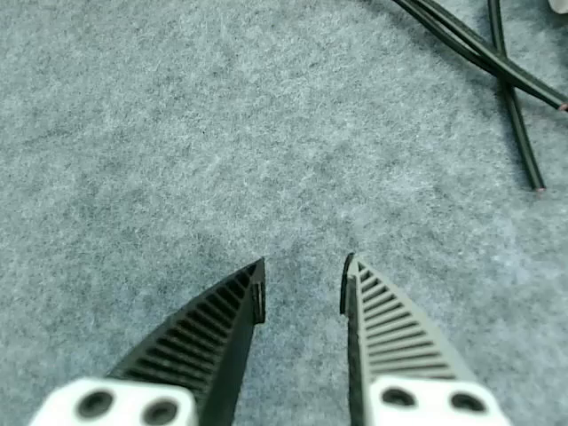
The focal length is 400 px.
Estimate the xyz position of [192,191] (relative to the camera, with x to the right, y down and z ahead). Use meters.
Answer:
(-0.039, -0.009, 0.172)

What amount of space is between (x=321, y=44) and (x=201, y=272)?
11.0 cm

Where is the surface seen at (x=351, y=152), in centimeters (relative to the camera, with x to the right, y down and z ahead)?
(2.7, -2.4, 16.0)

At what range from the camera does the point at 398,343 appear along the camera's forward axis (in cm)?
9.0

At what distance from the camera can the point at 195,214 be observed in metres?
0.169

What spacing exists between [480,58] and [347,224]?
80 mm

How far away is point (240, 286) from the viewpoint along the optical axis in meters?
0.116

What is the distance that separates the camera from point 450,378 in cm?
8.1

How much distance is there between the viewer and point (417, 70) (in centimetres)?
16.3

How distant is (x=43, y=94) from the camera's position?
0.207 meters

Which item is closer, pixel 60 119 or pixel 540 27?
pixel 540 27

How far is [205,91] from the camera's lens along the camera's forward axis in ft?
0.602

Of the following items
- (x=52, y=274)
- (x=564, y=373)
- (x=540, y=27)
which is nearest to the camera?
(x=564, y=373)

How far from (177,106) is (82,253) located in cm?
7.8

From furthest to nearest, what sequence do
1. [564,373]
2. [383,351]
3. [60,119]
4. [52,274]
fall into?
1. [60,119]
2. [52,274]
3. [564,373]
4. [383,351]

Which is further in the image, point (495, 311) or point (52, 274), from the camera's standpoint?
point (52, 274)

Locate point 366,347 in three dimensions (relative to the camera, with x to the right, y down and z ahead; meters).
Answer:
(0.019, 0.030, 0.090)

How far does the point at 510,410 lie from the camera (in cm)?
12.7

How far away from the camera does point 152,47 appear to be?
0.198m

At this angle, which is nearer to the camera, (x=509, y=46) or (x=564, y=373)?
(x=564, y=373)

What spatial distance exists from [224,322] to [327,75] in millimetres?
115

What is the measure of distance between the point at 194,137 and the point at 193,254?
53 mm

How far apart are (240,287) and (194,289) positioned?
51 millimetres
